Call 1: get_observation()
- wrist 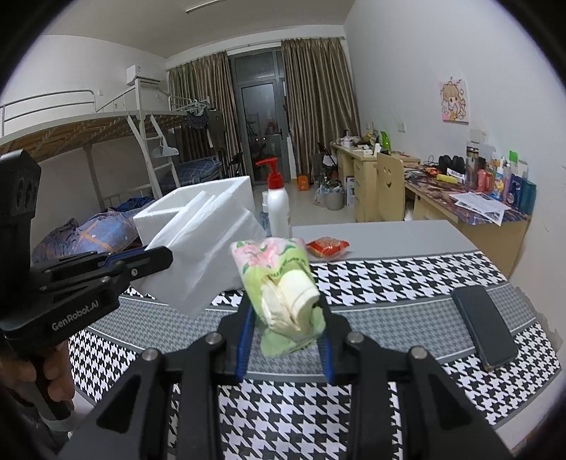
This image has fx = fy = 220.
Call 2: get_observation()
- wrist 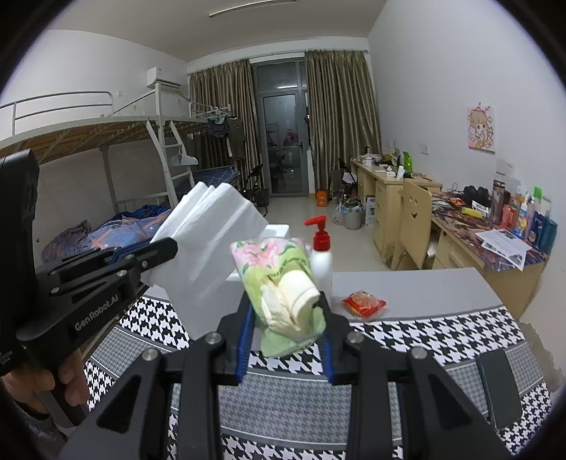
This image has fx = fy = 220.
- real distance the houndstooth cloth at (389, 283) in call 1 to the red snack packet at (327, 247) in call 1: 14 centimeters
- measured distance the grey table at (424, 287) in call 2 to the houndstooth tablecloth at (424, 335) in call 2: 15 centimeters
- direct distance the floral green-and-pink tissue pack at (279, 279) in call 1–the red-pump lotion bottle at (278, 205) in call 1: 27 centimeters
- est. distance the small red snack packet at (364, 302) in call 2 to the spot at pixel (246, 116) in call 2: 377 centimeters
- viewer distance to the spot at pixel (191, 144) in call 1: 352 centimeters
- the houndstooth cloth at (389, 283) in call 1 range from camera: 33 centimeters
